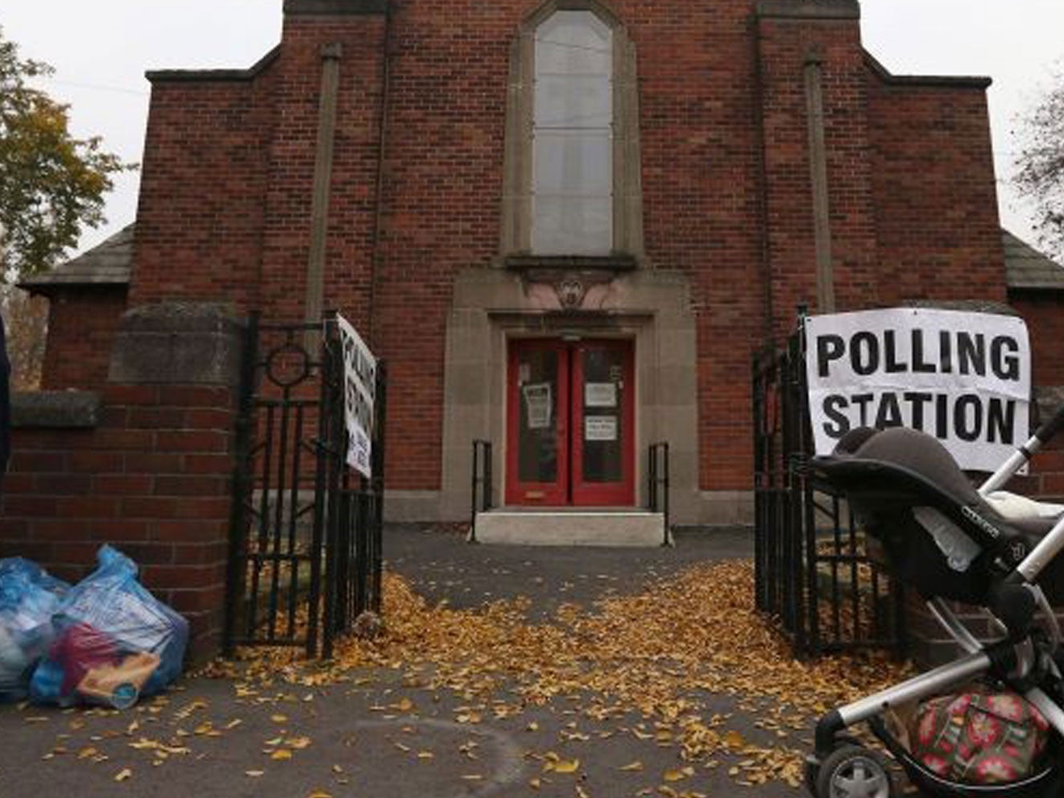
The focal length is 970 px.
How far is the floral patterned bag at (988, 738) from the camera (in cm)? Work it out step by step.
Edges: (911, 738), (1047, 738)
Actual span ≈ 36.0 cm
Span in the image = 1047 - 911 = 136 px
Distance from the camera = focal length * actual span / span in the image = 970 * 36.0 / 136 = 256.8 cm
